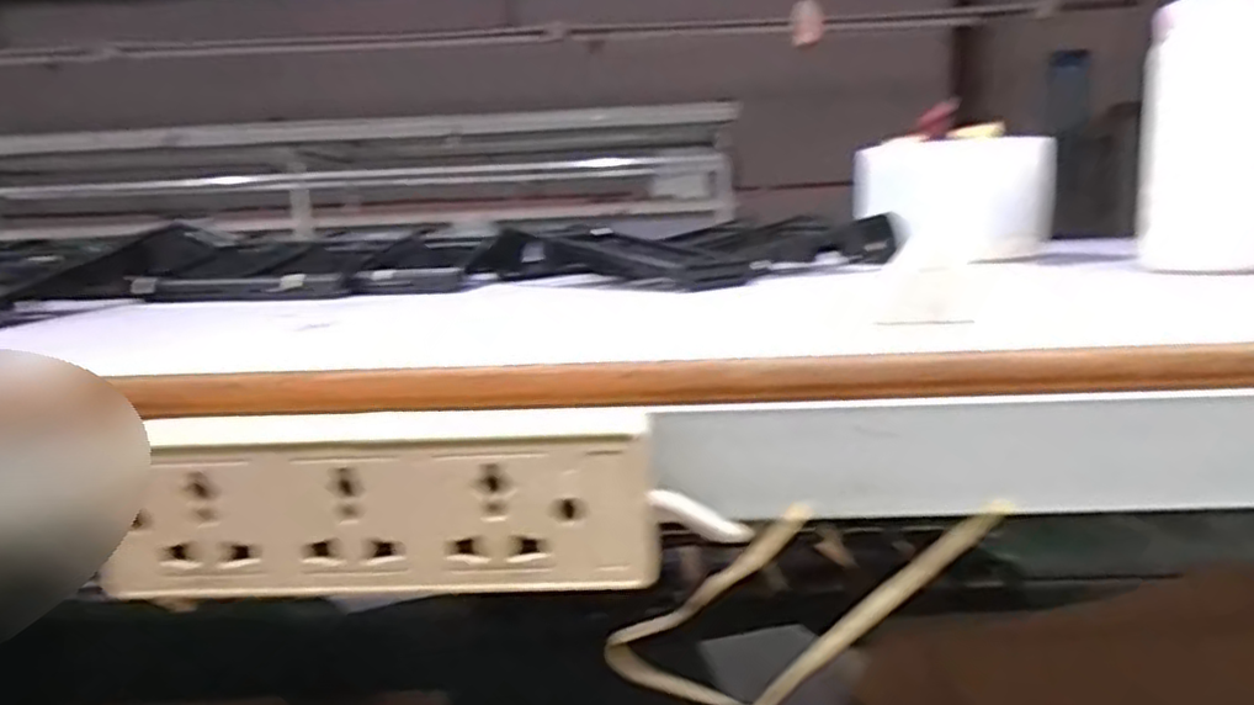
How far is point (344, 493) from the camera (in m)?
0.24
